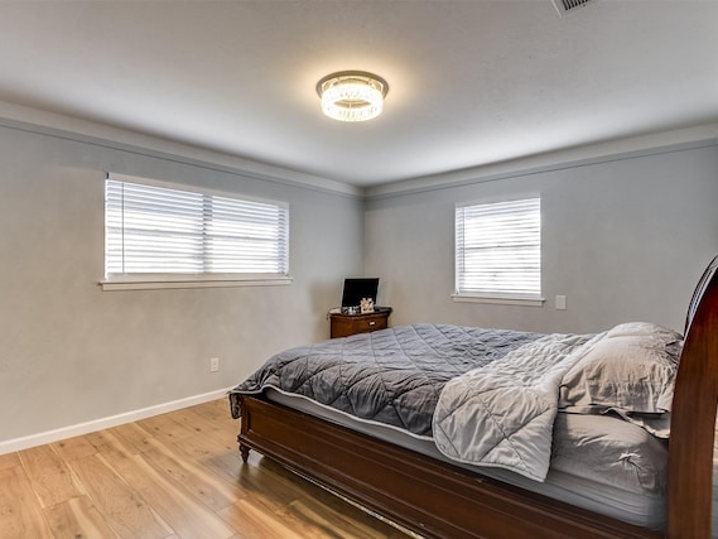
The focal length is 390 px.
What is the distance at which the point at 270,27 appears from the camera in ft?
6.15

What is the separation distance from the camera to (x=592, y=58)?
2205 millimetres

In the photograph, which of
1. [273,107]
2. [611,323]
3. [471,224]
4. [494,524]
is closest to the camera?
[494,524]

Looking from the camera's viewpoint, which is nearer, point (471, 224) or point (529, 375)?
point (529, 375)

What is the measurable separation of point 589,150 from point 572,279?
1206 mm

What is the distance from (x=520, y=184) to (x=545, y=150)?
42 centimetres

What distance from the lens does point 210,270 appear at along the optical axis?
12.6 ft

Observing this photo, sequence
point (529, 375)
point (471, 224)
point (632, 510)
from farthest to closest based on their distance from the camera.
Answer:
point (471, 224)
point (529, 375)
point (632, 510)

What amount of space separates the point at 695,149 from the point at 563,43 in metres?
2.08

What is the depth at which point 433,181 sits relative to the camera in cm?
478

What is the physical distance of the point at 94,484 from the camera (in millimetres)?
2285

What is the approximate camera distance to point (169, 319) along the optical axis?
3530 millimetres

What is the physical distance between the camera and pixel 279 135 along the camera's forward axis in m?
3.36

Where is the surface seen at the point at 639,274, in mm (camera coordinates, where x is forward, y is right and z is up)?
(3495, 2434, -44)

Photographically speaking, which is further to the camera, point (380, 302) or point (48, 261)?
point (380, 302)

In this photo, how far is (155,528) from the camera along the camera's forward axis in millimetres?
1907

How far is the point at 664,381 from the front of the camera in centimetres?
140

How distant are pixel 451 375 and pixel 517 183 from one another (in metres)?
2.91

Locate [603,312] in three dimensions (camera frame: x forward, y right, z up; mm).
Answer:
(3658, 2232, -392)

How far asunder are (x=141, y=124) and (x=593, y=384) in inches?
136

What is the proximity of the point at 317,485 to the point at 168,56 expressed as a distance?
2.53 meters

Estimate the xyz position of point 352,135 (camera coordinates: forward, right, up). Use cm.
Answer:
(339, -6, 116)
